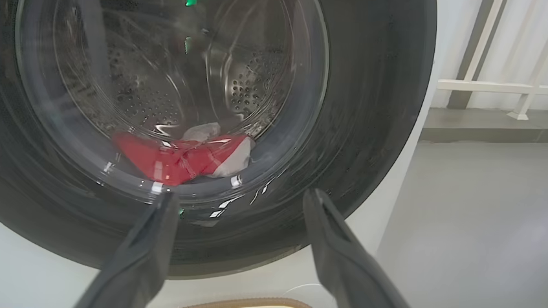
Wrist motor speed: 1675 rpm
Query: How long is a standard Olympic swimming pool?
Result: An Olympic swimming pool is 50 metres long.
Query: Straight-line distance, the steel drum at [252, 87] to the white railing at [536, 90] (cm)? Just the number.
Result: 182.9
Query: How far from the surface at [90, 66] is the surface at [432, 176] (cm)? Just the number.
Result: 117.8
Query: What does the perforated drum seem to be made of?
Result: Shiny metal, likely steel
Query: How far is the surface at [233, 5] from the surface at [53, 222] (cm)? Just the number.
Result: 30.6
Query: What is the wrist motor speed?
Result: The wrist motor speed is 1675 rpm.
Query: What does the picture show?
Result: A gripper is in front of the round, clear door of a washing machine with something red and white inside.
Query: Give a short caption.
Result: Gripper facing a front-loading washer
